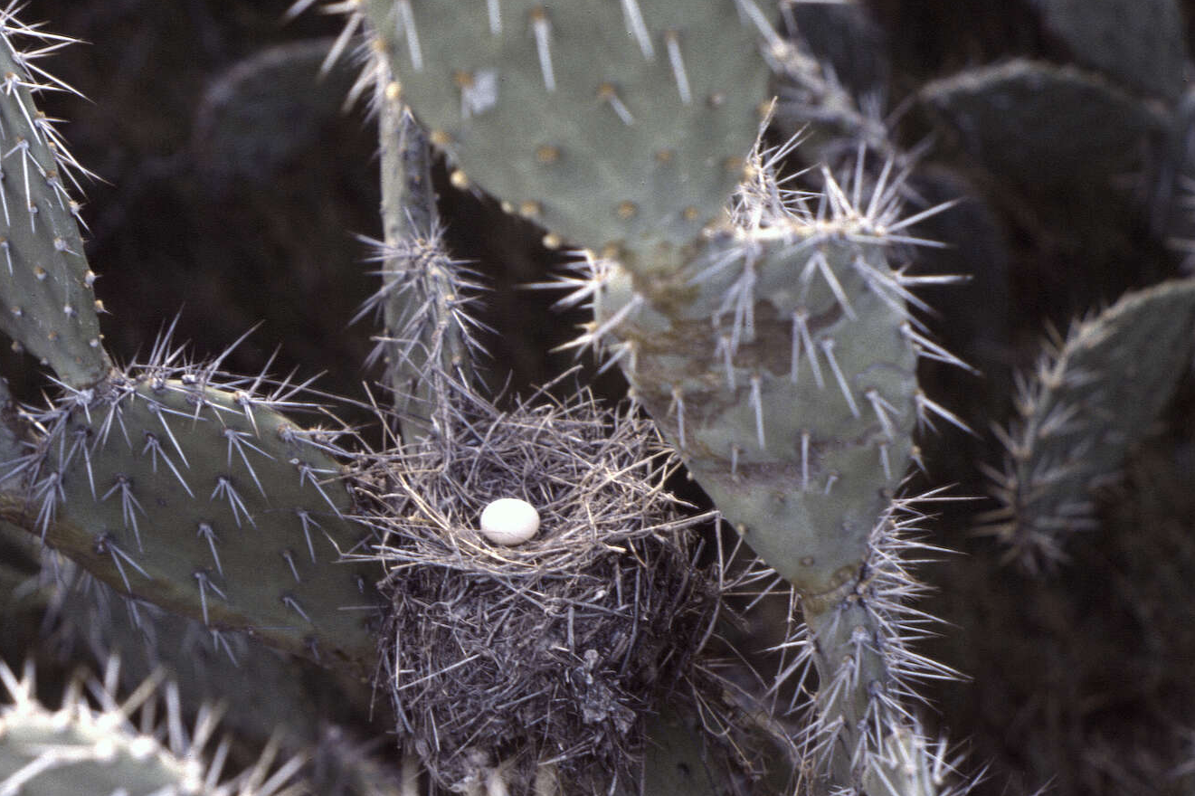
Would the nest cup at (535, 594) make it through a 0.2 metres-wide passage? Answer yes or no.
yes
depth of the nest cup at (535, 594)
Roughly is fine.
It's 75 centimetres away.
